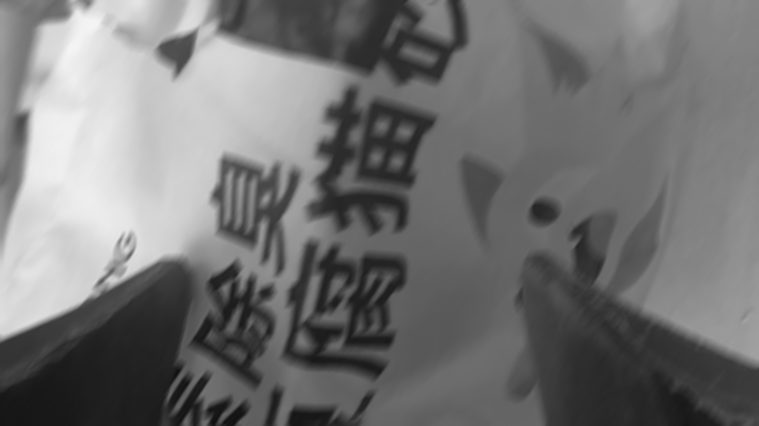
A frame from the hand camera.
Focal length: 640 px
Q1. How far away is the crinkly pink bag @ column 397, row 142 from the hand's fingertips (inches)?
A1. 1.5 in

